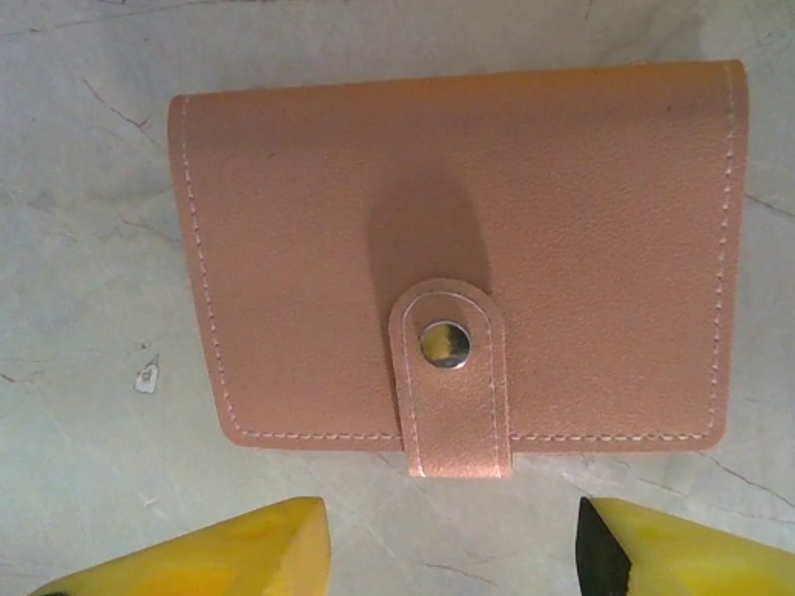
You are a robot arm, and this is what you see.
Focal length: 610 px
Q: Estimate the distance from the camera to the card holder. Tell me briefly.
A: 11.0 cm from the camera.
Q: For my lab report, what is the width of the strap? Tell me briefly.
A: My estimate is 2.2 cm.
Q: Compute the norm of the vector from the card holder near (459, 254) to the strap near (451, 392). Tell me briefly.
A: I get 2.7 cm.
